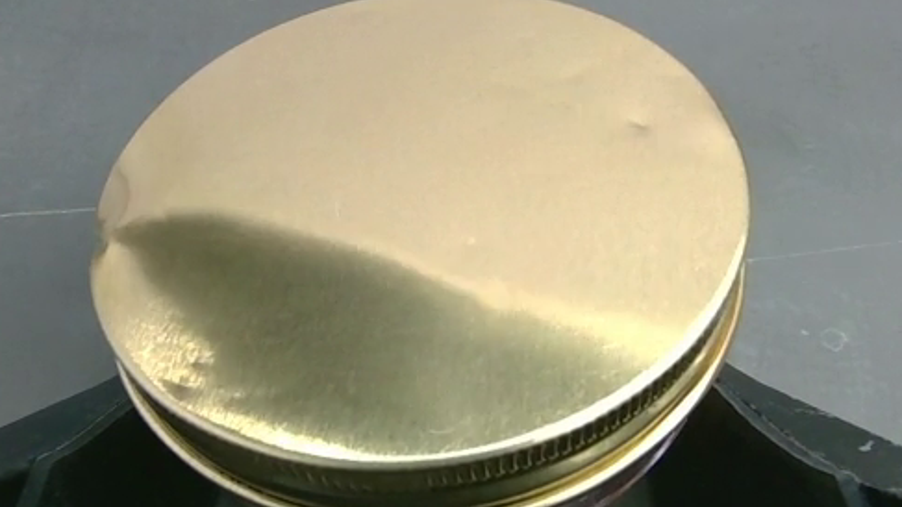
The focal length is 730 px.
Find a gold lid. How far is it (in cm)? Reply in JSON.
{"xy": [423, 237], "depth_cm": 8.5}
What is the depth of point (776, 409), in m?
0.096
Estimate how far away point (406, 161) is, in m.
0.092
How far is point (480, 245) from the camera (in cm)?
8.4
